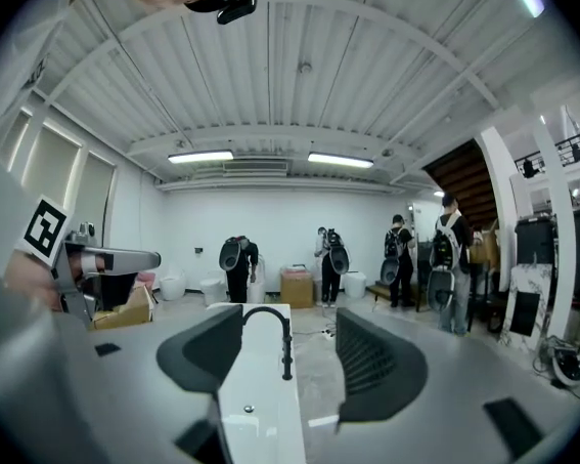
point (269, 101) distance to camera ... 1.62 m.
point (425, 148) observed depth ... 2.19 m.
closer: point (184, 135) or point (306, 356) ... Point (306, 356).
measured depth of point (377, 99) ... 1.46 m.
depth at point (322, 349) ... 1.44 m.
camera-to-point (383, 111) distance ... 1.64 m.
